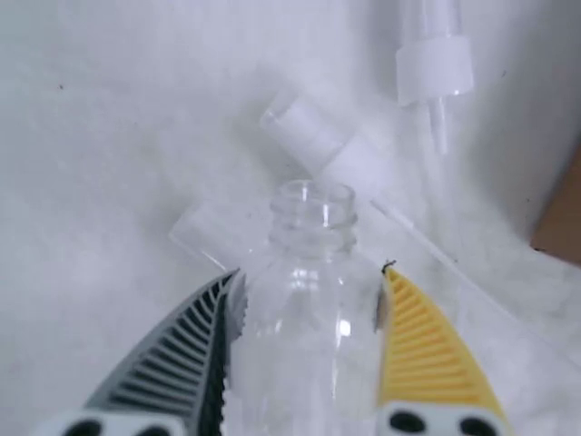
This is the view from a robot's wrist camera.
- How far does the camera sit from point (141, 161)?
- 14.0 cm from the camera.
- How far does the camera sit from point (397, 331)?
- 12.3 cm from the camera.
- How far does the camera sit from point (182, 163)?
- 14.0 cm from the camera.
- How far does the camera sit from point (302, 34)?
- 13.5 cm from the camera.
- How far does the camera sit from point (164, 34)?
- 13.4 cm from the camera.
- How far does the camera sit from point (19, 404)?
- 15.1 cm from the camera.
